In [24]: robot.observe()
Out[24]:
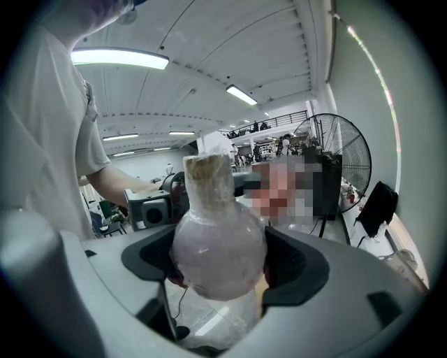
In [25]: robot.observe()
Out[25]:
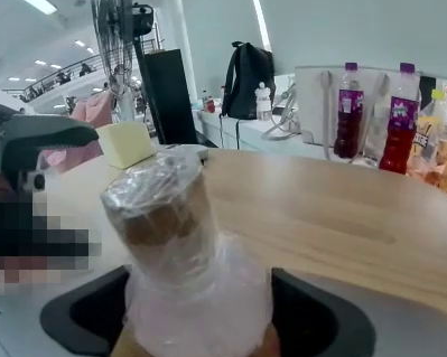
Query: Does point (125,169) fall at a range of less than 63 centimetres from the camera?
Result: Yes.
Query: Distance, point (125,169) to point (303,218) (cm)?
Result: Approximately 38 centimetres.
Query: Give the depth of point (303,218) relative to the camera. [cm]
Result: Approximately 16 centimetres.
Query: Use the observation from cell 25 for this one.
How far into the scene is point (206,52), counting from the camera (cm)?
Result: Approximately 172 centimetres.
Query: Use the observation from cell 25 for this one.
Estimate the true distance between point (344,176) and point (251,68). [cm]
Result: Approximately 92 centimetres.
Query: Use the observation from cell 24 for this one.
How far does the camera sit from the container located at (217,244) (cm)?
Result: Approximately 6 centimetres.
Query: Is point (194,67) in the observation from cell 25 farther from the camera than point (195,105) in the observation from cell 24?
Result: No.
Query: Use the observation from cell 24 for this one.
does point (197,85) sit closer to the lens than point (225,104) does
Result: Yes.
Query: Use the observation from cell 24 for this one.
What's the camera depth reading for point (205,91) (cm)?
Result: Approximately 227 centimetres.
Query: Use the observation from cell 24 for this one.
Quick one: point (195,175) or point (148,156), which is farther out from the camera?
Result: Point (148,156).
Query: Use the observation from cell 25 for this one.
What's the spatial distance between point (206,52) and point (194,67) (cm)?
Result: Approximately 66 centimetres.
